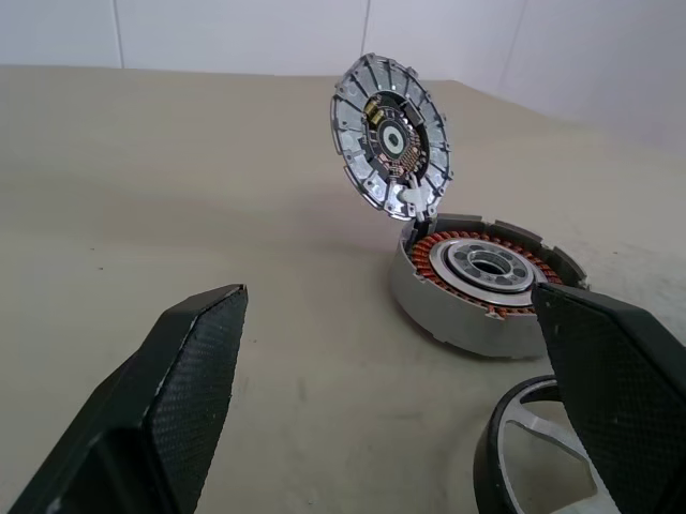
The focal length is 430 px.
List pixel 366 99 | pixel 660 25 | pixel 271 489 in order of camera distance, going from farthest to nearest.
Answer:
1. pixel 660 25
2. pixel 366 99
3. pixel 271 489

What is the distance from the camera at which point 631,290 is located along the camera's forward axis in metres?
0.257

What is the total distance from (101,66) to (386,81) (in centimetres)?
45.0

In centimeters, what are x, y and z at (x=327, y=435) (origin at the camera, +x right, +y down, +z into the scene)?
(-0.6, 6.1, 14.5)

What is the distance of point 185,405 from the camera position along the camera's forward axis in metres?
0.067

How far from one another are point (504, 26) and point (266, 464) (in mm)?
875

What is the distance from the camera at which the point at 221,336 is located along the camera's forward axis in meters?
0.086

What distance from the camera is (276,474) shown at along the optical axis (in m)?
0.130

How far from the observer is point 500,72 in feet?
2.692

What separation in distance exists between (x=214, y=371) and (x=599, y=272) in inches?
10.62

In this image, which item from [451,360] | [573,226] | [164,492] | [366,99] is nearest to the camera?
[164,492]

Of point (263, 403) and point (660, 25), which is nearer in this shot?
point (263, 403)

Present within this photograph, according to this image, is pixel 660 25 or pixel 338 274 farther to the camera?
pixel 660 25

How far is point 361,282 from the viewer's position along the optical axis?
0.224 meters

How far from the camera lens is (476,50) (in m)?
0.782

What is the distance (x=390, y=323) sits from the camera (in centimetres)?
19.9

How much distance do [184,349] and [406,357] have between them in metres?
0.129

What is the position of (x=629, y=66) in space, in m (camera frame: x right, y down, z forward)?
(0.588, -0.393, 0.859)

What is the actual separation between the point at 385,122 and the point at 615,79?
88.6 cm

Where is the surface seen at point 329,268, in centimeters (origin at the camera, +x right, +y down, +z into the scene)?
(-0.8, 0.6, 23.0)

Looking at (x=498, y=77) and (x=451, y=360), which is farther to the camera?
(x=498, y=77)

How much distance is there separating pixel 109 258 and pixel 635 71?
1048 mm

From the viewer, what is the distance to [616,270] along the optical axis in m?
0.276
